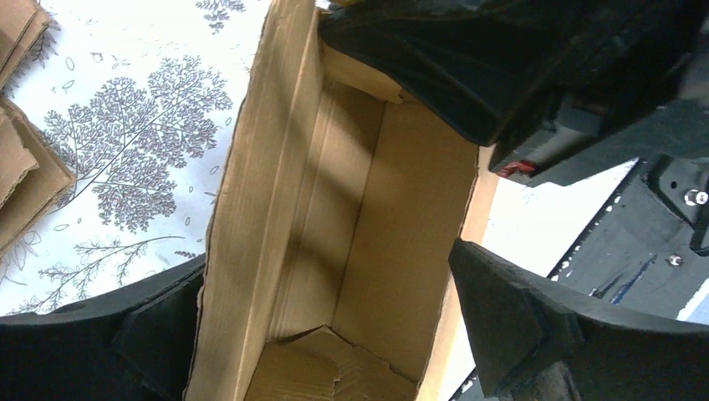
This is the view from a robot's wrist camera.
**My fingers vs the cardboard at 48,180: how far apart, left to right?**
left by 16.3 cm

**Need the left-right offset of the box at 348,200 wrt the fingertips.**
left by 0.3 cm

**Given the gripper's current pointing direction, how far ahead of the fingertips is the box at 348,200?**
5.9 cm

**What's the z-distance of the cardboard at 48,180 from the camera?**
19.0 cm

